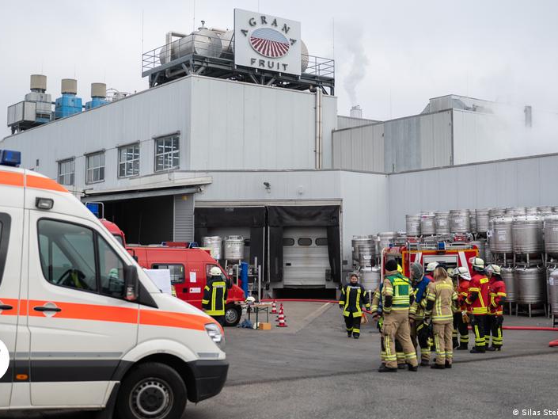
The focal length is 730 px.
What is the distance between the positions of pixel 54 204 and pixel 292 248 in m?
23.2

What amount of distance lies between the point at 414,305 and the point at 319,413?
4.47m

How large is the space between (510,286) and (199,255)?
947 centimetres

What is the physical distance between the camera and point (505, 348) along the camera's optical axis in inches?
589

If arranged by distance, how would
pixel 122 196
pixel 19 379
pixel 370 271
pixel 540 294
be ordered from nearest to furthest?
pixel 19 379
pixel 540 294
pixel 370 271
pixel 122 196

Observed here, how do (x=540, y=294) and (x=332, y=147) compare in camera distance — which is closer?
(x=540, y=294)

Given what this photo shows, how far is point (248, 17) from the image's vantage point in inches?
1416

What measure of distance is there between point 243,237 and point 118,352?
74.2 feet

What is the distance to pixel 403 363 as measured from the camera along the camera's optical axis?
12.0 m

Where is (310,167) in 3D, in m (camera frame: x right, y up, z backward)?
(1.58, 2.10, -36.60)

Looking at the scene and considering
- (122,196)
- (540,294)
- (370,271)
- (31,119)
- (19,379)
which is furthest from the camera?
(31,119)

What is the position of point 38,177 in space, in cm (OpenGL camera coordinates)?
(-237, 31, -720)

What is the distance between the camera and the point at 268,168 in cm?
3522

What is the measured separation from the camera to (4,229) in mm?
6847

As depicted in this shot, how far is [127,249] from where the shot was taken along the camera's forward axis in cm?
1900

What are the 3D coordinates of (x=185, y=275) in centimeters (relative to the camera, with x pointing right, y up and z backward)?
(-260, -183, -2039)

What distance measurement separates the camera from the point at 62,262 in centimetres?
706

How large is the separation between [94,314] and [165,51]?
3456cm

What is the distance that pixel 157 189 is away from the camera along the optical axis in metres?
30.9

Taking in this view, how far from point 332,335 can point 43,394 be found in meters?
12.6

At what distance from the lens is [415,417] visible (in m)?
7.94

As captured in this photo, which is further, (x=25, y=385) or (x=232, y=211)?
(x=232, y=211)

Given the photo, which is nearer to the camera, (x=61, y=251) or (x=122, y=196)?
(x=61, y=251)
